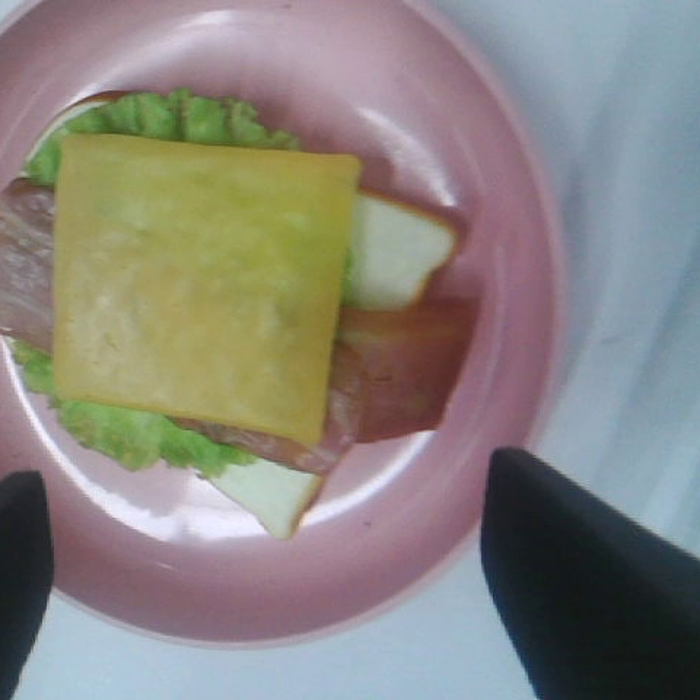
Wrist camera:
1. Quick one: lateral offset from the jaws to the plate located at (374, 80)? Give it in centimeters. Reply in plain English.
Laterally, the plate located at (374, 80) lies away from the gripper tips by 3.7 centimeters to the right.
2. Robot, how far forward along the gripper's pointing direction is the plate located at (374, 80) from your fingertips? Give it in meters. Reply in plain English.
Projected onto the approach axis, the distance from the fingertips to the plate located at (374, 80) comes to 0.118 meters.
